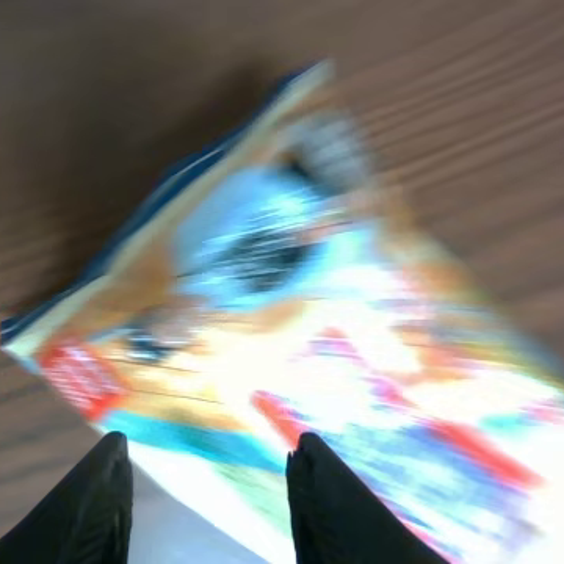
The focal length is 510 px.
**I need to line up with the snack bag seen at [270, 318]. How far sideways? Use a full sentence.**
In the left-right direction, the snack bag seen at [270, 318] is displaced from the claw by 2.1 cm right.

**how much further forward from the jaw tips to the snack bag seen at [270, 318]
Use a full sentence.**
Along the tool axis, the snack bag seen at [270, 318] sits beyond the tool tip by 6.7 cm.

